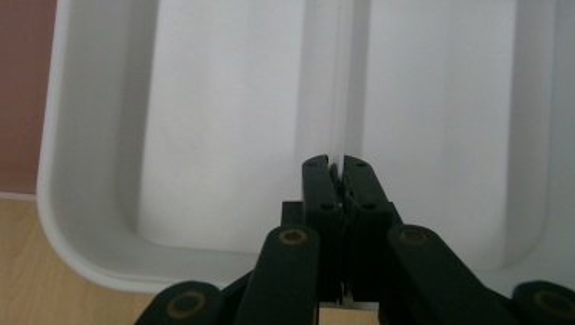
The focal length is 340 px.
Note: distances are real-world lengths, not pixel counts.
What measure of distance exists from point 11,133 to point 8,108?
20 mm

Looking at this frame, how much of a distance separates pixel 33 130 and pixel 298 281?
30.6 centimetres

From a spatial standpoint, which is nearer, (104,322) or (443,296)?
(443,296)

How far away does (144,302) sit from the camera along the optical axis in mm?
270

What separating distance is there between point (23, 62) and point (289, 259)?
12.50 inches

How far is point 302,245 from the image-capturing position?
71mm

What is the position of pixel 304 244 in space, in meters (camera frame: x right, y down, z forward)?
(0.004, 0.017, 0.071)

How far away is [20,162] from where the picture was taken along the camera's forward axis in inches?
10.97

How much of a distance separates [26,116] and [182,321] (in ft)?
0.999

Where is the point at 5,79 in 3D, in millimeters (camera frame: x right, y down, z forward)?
(-229, -68, 279)

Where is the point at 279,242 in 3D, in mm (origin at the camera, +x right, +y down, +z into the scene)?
(-2, 17, 72)

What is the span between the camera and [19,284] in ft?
0.921

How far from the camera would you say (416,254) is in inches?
2.64

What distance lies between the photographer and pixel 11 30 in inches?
10.98

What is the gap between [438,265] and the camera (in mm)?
63

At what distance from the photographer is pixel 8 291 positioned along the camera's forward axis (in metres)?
0.282

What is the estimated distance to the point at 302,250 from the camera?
2.73 inches

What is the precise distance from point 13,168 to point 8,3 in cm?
13.4
